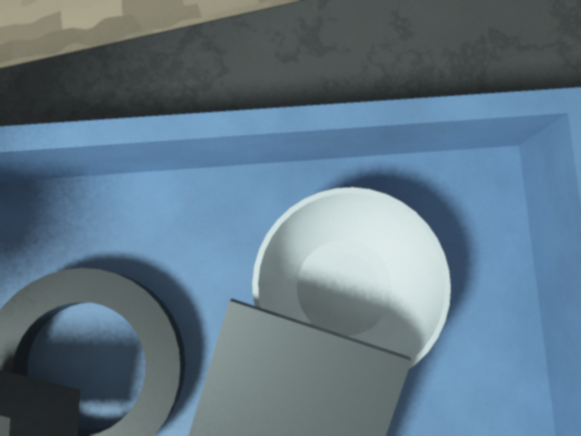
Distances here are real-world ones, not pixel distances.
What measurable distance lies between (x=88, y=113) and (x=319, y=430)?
0.243 metres

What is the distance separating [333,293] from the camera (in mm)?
407

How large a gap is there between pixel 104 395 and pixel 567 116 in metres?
0.312

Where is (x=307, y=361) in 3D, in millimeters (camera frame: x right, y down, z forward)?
(9, 77, 353)

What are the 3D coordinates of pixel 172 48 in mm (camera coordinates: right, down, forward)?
(-77, -111, 433)

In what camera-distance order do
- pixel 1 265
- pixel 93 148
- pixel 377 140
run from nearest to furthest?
pixel 93 148 < pixel 377 140 < pixel 1 265

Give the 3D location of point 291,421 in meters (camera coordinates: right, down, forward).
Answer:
(0.001, 0.110, 0.357)

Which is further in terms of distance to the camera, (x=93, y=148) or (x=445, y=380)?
(x=445, y=380)

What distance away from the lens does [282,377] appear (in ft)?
1.166

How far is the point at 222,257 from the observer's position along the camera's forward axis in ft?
1.353

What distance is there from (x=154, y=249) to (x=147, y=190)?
0.038 metres

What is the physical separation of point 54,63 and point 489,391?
34.7 centimetres

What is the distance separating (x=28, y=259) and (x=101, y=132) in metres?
0.113

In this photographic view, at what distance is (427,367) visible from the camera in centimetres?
40.6

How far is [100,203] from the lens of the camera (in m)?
0.415

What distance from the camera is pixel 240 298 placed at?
0.409 meters

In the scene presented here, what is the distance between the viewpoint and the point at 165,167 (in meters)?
0.411

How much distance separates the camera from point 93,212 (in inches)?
16.31

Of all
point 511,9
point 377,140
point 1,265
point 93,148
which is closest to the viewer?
point 93,148

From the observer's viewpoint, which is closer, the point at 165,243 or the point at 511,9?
the point at 165,243

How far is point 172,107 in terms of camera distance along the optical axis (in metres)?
0.428

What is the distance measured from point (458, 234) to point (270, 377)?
0.503 ft

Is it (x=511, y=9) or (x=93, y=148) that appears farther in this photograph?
(x=511, y=9)
